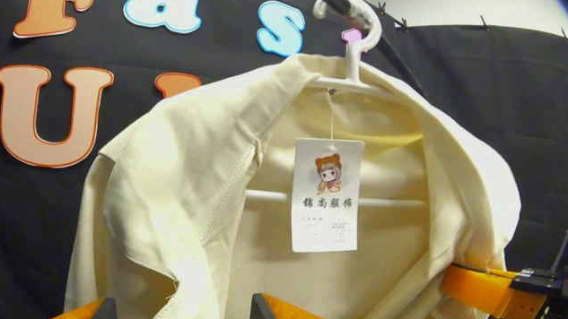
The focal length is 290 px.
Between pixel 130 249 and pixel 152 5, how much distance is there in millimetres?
817

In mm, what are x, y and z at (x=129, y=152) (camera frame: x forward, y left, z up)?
(164, 98, 6)

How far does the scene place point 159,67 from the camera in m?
0.683

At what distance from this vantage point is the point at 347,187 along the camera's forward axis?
199 mm

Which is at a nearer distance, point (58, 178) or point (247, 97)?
point (247, 97)

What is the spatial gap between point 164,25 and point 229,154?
72.6 cm

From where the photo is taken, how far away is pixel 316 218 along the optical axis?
190 mm

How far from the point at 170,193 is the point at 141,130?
0.175 ft

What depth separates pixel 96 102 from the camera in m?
0.598

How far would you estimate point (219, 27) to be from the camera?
0.783 metres

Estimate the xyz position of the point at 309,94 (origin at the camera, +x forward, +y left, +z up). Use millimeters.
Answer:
(205, -20, 52)

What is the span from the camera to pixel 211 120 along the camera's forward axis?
0.179 m

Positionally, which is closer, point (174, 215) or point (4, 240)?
point (174, 215)

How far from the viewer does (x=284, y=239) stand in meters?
0.221

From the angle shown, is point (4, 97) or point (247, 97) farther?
point (4, 97)

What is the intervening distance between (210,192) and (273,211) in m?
0.055

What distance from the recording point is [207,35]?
763mm

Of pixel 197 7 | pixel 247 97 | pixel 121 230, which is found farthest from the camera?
pixel 197 7

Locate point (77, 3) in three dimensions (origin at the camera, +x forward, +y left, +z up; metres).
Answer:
(0.535, 0.515, 0.524)

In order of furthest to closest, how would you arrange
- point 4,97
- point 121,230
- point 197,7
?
1. point 197,7
2. point 4,97
3. point 121,230

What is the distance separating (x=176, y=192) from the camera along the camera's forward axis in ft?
0.553

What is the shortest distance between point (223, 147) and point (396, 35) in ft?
4.199

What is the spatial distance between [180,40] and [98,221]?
2.303ft
